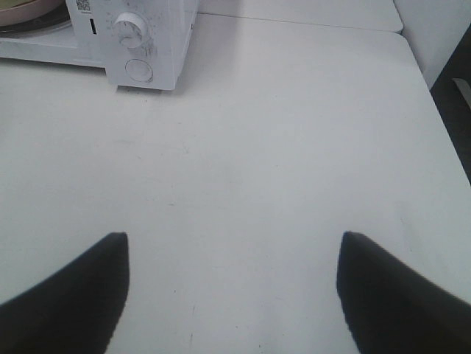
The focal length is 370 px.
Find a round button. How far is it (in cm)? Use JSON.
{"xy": [137, 69], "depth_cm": 49.3}
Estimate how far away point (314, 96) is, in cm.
55.9
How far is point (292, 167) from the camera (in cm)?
46.5
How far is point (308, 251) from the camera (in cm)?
39.2
